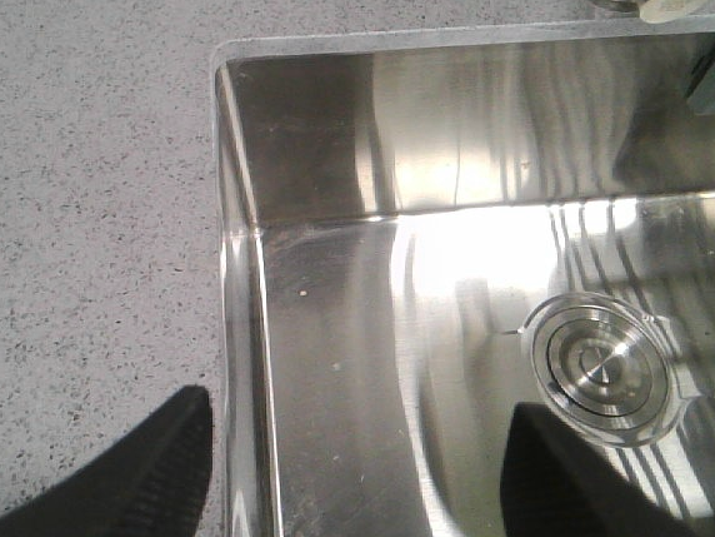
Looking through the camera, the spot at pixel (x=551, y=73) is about 17.8 inches away.
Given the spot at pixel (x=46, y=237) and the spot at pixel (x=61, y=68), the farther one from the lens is the spot at pixel (x=61, y=68).
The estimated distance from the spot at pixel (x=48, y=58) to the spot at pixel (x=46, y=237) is 5.1 inches.
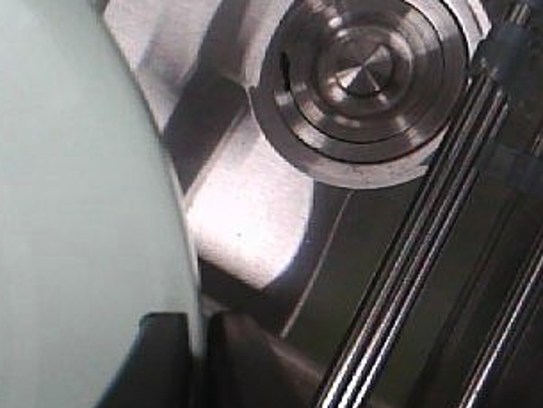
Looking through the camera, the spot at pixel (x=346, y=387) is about 12.7 inches away.
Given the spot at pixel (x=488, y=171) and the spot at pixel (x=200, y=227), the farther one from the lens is the spot at pixel (x=200, y=227).
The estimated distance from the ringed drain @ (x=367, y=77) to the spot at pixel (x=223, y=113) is 3.4 inches.
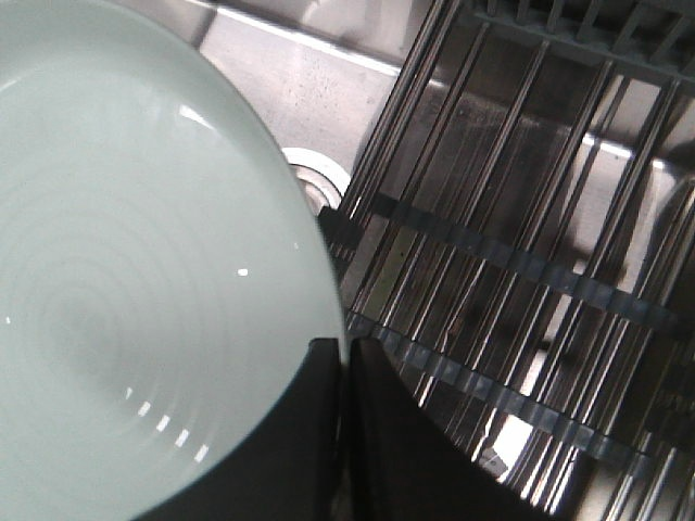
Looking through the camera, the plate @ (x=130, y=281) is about 5.8 inches away.
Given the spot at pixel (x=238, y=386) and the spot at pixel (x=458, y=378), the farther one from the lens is the spot at pixel (x=458, y=378).
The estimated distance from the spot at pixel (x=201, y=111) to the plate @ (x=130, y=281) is 2.0 inches.
